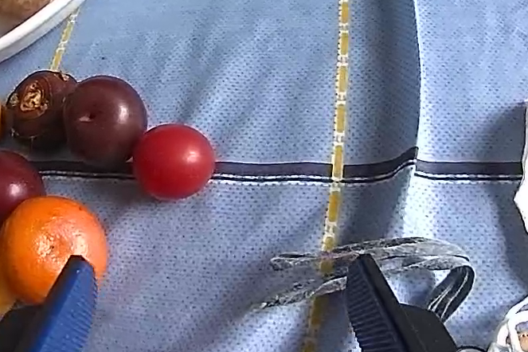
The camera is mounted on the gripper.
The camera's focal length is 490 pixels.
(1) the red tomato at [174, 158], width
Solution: 33 millimetres
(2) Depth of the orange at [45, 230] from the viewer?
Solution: 176 millimetres
